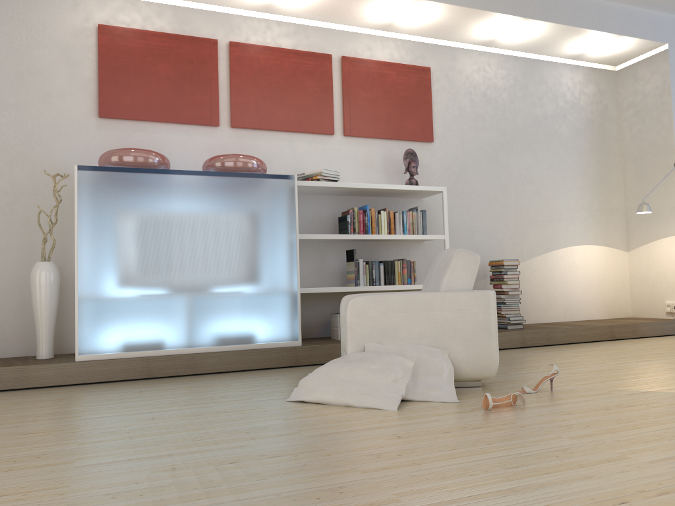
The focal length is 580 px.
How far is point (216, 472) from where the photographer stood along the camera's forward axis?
2.01 m

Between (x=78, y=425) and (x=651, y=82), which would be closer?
(x=78, y=425)

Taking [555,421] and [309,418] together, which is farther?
[309,418]

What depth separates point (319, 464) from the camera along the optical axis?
2067 mm

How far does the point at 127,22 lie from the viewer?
198 inches

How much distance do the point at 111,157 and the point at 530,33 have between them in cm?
442

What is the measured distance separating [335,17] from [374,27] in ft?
1.53

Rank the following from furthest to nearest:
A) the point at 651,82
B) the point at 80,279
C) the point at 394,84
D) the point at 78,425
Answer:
1. the point at 651,82
2. the point at 394,84
3. the point at 80,279
4. the point at 78,425

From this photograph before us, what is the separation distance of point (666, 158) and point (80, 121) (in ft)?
19.9

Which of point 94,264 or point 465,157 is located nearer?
point 94,264

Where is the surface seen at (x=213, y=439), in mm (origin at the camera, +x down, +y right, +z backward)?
(785, -519, -2455)

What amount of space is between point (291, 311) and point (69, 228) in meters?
1.93

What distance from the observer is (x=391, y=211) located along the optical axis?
5.44 m

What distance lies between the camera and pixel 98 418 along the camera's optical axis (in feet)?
9.73

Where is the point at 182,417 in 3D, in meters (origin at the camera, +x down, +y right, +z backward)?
(0.82, -0.77, -2.92)

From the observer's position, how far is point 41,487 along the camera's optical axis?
1.91m

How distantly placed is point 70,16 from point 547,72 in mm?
5032

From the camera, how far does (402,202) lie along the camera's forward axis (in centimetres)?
593

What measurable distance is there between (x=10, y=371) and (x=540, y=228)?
532cm

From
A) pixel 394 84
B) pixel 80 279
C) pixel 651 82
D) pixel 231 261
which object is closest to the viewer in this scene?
pixel 80 279

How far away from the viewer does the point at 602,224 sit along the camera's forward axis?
6.93 metres

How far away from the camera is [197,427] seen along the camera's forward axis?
2.68m

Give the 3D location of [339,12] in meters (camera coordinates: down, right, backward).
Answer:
(-2.29, 0.02, -5.55)
